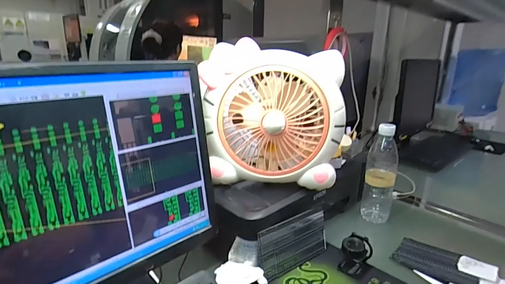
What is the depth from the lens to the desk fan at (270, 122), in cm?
55.5
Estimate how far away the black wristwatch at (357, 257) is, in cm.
53.2
